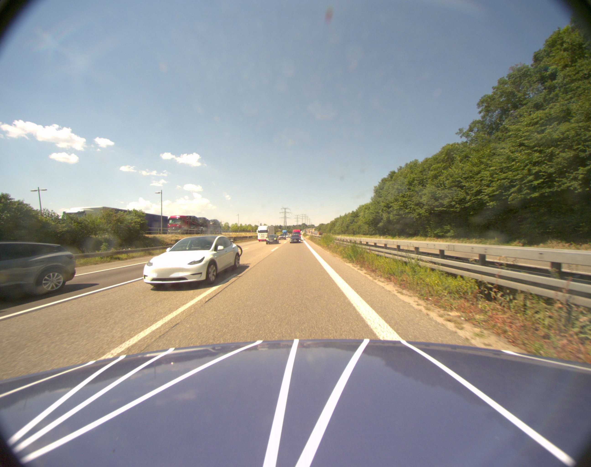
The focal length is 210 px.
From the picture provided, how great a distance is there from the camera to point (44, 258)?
20.4 feet

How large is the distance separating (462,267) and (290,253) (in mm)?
12990

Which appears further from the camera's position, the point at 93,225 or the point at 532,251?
the point at 532,251

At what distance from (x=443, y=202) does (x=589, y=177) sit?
1586 centimetres

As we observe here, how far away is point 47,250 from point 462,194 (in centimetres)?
4031

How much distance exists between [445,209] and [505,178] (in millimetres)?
11253

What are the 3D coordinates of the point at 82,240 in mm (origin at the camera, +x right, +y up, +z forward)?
(-17199, -396, 16704)

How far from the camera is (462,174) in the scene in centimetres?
2967

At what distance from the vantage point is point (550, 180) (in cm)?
1944

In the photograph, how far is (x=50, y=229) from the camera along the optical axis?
47.9 feet

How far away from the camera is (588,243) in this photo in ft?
60.5

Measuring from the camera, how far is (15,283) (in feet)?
17.9

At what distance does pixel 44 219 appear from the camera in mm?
14340

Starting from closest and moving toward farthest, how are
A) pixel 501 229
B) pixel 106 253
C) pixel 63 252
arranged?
pixel 63 252 → pixel 106 253 → pixel 501 229

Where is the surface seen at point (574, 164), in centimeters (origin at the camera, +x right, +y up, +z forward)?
(2394, 615, 1791)

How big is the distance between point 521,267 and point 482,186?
100 feet

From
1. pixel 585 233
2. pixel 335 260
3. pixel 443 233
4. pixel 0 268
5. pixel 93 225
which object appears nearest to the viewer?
pixel 0 268

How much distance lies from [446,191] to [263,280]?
34.6m

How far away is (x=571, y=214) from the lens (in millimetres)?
20078

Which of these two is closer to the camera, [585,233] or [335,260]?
[335,260]

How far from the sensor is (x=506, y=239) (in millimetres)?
25733

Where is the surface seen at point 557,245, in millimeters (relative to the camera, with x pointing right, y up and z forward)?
(25626, -913, 20373)

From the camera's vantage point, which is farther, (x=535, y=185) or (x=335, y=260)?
(x=535, y=185)
